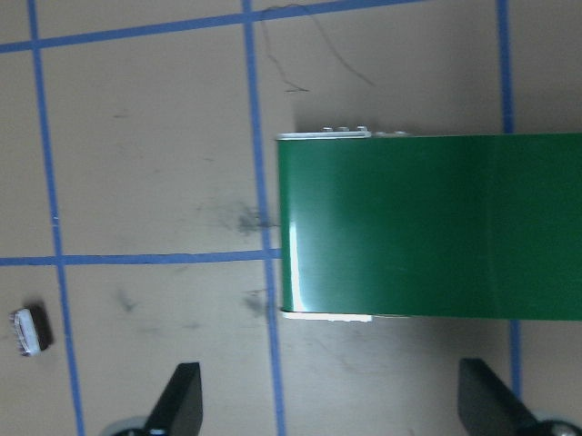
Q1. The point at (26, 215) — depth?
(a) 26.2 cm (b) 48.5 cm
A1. b

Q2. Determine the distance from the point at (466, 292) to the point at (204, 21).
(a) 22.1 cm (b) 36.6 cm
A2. b

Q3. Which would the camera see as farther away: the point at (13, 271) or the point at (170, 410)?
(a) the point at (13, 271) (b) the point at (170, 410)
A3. a

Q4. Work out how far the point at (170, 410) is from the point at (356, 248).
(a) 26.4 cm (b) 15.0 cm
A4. a

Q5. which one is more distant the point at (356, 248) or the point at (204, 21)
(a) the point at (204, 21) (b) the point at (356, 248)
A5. a

